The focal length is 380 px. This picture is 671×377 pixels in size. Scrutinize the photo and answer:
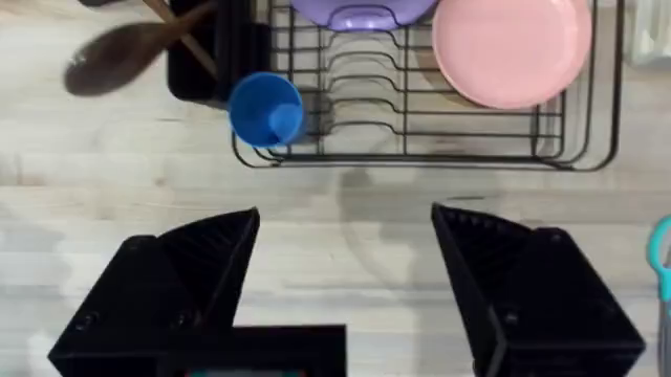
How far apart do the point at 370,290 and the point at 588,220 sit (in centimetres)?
29.1

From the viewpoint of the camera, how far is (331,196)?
0.504 m

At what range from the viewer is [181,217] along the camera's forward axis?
20.32 inches

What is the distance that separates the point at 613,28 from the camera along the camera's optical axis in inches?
18.84

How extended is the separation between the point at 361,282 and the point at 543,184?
265 mm

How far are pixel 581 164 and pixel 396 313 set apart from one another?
30.1 centimetres

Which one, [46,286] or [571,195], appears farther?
[46,286]

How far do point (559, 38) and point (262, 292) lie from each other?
0.487 meters

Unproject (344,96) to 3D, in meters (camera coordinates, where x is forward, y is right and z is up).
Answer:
(0.498, 0.006, 0.112)

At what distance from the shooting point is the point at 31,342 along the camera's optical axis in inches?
20.95

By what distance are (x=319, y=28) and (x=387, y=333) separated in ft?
1.342

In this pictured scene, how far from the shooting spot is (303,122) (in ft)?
1.360

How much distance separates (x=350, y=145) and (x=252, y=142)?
0.145 m

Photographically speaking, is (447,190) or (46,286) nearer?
(447,190)

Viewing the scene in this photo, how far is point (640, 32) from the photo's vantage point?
0.471 m

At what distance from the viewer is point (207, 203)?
51.4 cm

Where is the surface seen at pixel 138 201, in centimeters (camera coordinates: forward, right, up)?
(51.9, -27.2, -2.5)

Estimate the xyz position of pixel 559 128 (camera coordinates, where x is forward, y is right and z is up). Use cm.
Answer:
(48.0, 27.5, 6.9)

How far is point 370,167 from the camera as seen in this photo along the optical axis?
50.0 cm

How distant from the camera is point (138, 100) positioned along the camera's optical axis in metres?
0.516
